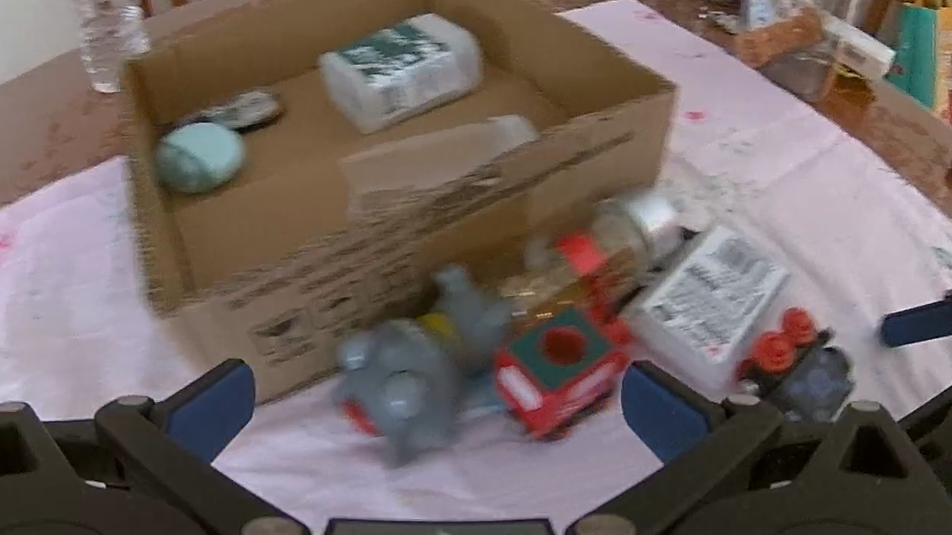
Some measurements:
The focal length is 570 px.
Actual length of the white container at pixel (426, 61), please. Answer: Approximately 3.9 inches.
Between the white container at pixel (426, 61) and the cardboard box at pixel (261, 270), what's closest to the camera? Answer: The cardboard box.
